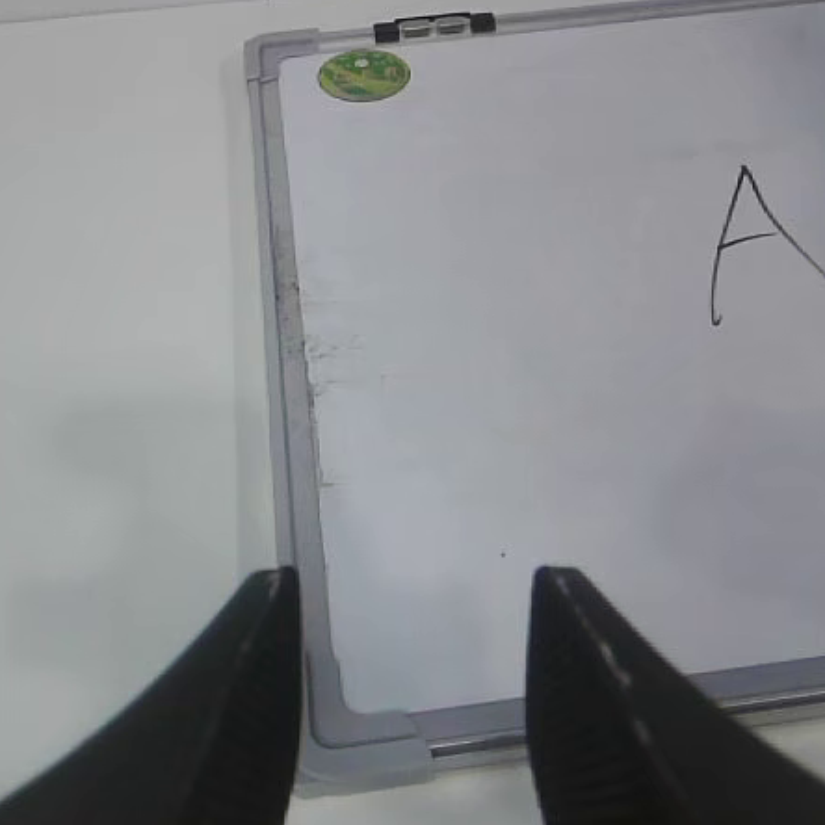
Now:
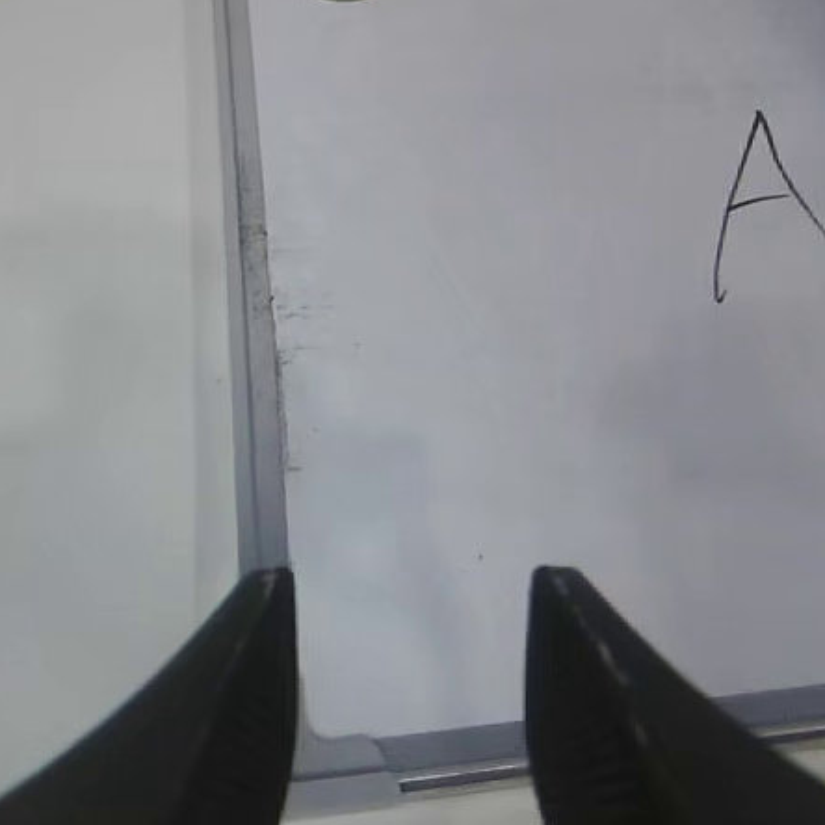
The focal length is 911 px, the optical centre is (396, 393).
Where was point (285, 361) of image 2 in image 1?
[317, 393]
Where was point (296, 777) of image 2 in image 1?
[327, 750]
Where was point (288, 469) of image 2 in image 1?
[323, 484]
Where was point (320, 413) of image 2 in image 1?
[350, 435]
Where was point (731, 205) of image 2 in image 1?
[722, 244]
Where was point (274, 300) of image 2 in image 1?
[306, 343]
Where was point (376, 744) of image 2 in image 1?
[408, 717]
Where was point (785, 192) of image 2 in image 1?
[772, 231]
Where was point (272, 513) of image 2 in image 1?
[308, 521]
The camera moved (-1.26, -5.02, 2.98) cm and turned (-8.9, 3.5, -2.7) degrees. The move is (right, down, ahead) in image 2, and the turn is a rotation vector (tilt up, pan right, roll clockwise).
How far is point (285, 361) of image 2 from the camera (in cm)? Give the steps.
In image 1: (317, 393)
Lens distortion: small
Corrected for the turn = (317, 393) rotated by (8.9, -3.5, 2.7) degrees = (263, 245)
Parallax in y = 245 - 361 = -116 px
Pixels from centre = 245 - 393 = -148 px
Depth = (focal length × move down - pixels from centre × move ahead) / parallax = (911 × (-5.02) - (-148) × 2.98) / (-116) = (-4573.22 - (-441.04)) / (-116) = -4132.18 / (-116) = 35.6 cm
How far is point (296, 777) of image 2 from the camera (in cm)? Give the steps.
In image 1: (327, 750)
Lens distortion: small
Corrected for the turn = (327, 750) rotated by (8.9, -3.5, 2.7) degrees = (262, 592)
Parallax in y = 592 - 777 = -185 px
Pixels from centre = 592 - 393 = 199 px
Depth = (focal length × move down - pixels from centre × move ahead) / parallax = (911 × (-5.02) - 199 × 2.98) / (-185) = (-4573.22 - 593.02) / (-185) = -5166.24 / (-185) = 27.9 cm
